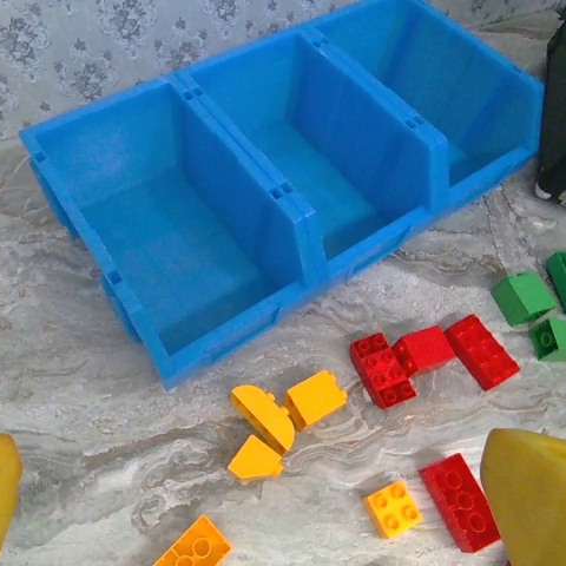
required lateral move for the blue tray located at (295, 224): Right.
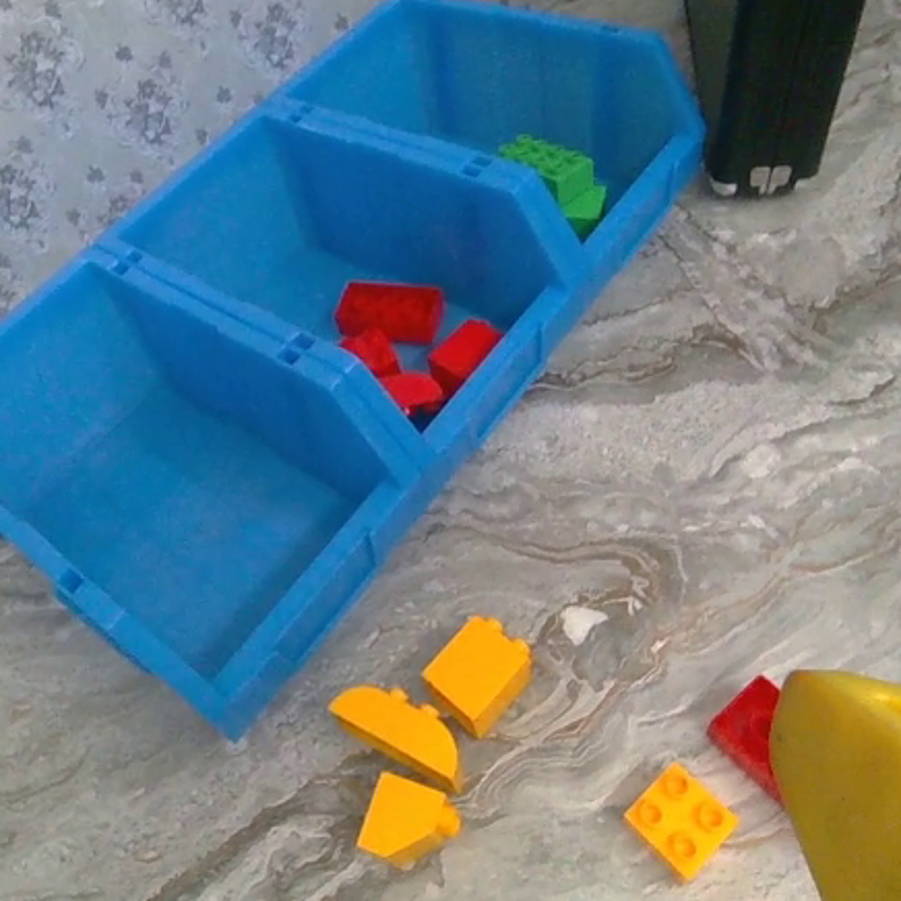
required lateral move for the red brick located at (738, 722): Right.
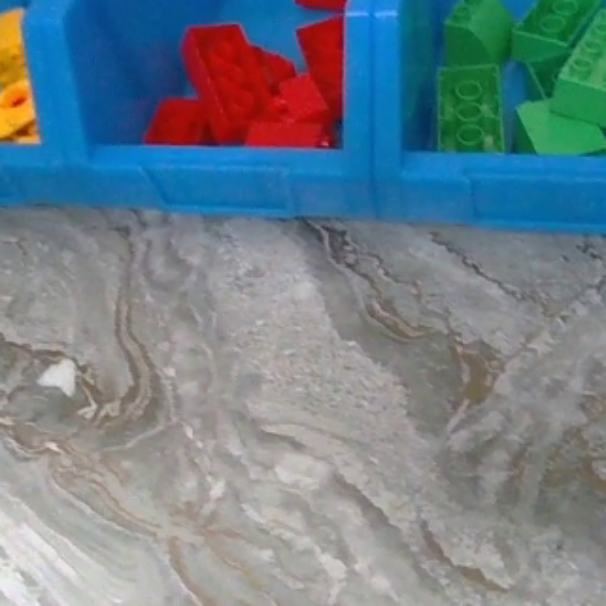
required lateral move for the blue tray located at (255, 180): Left.
